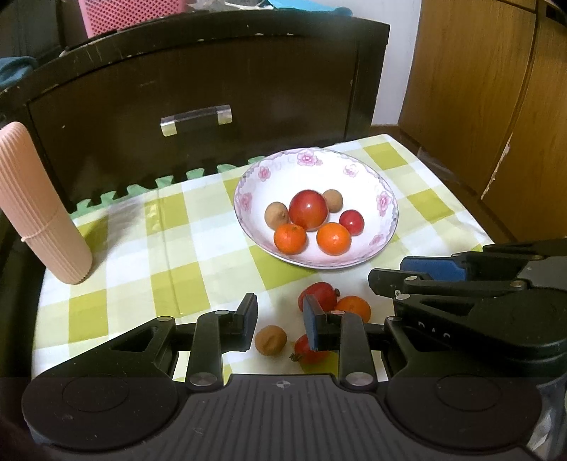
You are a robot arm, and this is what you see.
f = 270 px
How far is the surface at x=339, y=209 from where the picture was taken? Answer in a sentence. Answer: The camera is 30.4 centimeters from the surface at x=339, y=209.
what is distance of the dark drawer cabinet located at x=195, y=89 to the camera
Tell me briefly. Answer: Close to 27.7 centimeters.
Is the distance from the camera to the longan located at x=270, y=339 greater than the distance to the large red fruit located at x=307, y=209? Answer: no
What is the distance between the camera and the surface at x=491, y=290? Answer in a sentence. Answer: The camera is 8.3 centimeters from the surface at x=491, y=290.
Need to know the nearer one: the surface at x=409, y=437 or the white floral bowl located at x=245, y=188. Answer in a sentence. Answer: That's the surface at x=409, y=437.
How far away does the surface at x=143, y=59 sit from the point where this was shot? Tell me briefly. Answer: Around 22.1 centimeters.
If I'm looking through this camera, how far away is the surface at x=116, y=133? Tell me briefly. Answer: Estimated at 27.6 centimeters.
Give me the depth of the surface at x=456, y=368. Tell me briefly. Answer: 5.6 centimeters.
